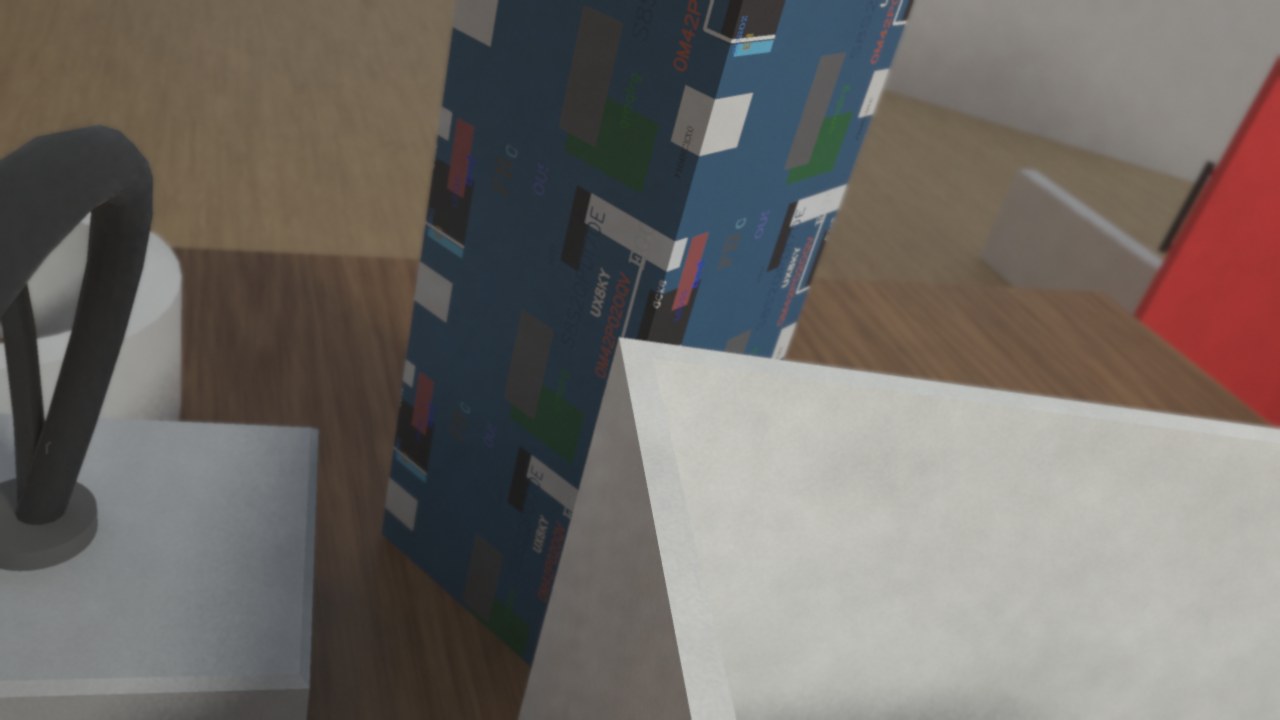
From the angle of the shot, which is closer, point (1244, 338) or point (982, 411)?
point (982, 411)

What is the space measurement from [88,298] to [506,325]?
9.3 centimetres

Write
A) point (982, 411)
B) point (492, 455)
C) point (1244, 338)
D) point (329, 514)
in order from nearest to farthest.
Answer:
point (982, 411), point (492, 455), point (329, 514), point (1244, 338)

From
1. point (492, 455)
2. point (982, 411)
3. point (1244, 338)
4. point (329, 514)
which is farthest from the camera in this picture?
point (1244, 338)

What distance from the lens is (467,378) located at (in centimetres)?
26.7

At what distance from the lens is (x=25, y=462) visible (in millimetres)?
209

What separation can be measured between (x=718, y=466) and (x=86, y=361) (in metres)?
0.124

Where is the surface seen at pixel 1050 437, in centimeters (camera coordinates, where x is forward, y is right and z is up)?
(22.7, 8.9, -1.7)

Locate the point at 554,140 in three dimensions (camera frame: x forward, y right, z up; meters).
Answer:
(0.225, -0.018, 0.047)

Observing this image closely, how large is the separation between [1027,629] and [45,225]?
0.239m

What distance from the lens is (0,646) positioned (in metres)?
0.193

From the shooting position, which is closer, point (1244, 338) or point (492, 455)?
point (492, 455)

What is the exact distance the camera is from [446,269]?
0.260 meters

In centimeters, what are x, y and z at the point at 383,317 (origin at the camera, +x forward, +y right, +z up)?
(41.5, -10.2, 1.7)

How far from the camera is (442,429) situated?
0.280 meters

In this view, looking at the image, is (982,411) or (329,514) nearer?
(982,411)

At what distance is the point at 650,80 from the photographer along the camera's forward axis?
0.204m

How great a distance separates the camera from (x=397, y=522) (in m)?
0.306

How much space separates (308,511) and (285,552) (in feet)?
0.047

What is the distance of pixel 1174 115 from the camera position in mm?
3160

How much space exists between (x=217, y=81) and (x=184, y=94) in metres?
0.106

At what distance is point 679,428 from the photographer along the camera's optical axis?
0.213 metres

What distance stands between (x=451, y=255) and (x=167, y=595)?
3.91 inches
